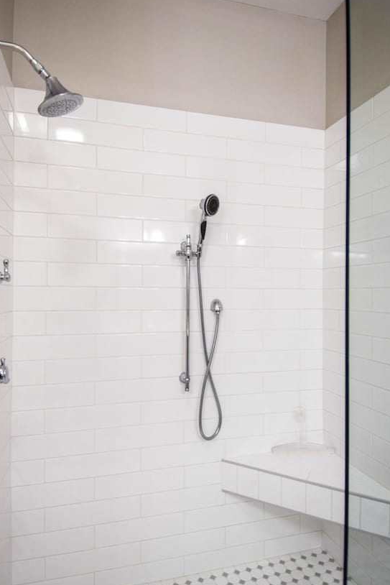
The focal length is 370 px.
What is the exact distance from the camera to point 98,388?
1.66 metres

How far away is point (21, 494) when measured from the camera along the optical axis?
1.57 m

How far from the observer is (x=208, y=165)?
183cm

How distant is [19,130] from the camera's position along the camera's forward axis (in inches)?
62.4

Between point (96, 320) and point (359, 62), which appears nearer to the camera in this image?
point (359, 62)

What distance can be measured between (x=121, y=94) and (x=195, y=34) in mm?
503

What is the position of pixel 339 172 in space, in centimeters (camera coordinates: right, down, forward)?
(73, -61, 190)

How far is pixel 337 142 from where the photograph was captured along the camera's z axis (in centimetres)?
192

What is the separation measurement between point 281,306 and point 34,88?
1524mm

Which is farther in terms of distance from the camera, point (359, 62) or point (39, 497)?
point (39, 497)

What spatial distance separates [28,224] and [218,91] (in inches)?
44.5

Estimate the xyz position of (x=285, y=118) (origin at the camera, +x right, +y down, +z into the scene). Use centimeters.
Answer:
(47, -91, 196)

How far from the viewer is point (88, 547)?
1627 millimetres

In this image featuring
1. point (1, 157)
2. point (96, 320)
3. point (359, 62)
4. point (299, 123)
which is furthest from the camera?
point (299, 123)

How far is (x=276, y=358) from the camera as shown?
6.30ft

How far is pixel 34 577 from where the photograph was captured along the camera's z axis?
1.56 m

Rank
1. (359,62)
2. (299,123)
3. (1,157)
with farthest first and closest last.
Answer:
(299,123) > (1,157) > (359,62)

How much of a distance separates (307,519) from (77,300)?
5.38 ft

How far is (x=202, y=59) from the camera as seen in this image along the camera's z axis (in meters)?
1.85

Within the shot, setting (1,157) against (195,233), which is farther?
(195,233)

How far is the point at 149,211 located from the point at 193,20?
3.21 feet

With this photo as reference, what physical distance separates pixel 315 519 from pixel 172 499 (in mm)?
827

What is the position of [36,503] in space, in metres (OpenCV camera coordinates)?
(-0.69, 0.92, 1.58)
